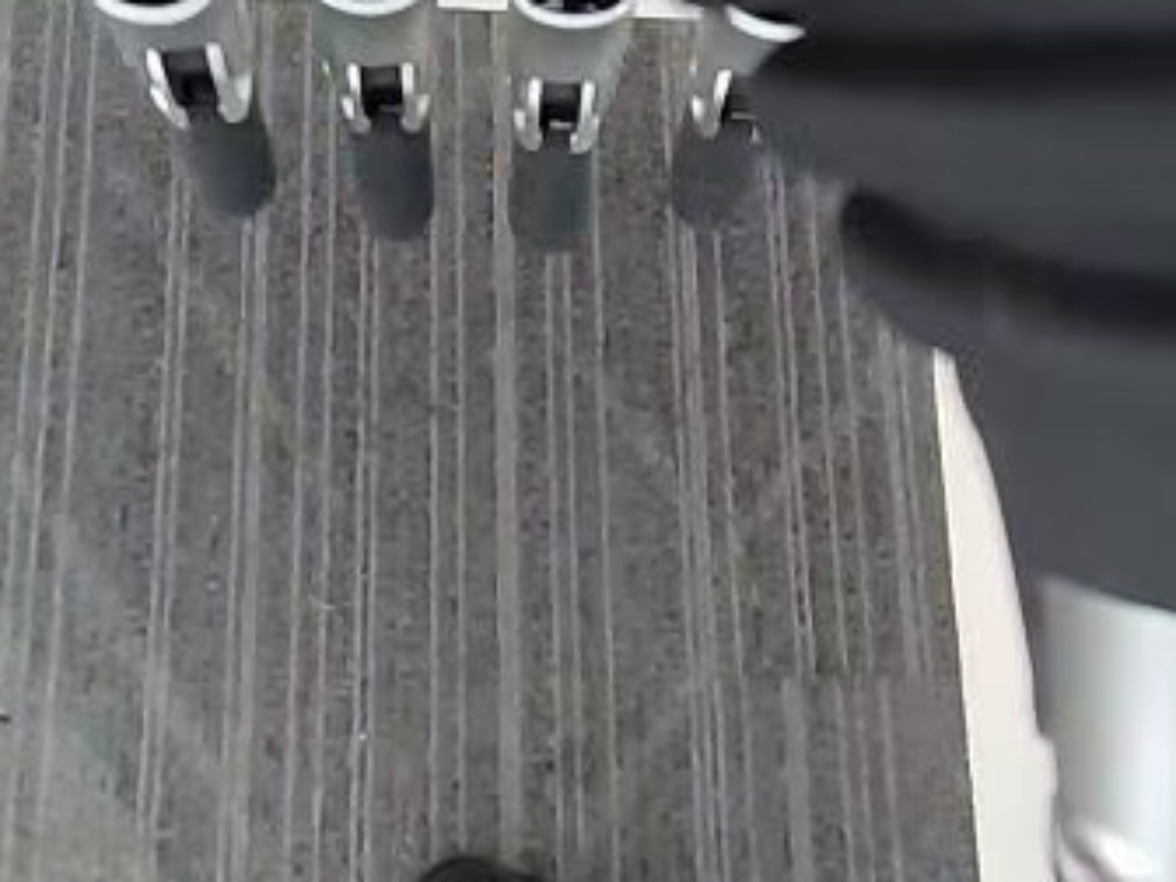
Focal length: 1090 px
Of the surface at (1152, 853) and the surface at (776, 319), the surface at (776, 319) is lower.
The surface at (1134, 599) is 563 millimeters above the floor.
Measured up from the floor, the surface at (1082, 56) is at 583 millimeters.
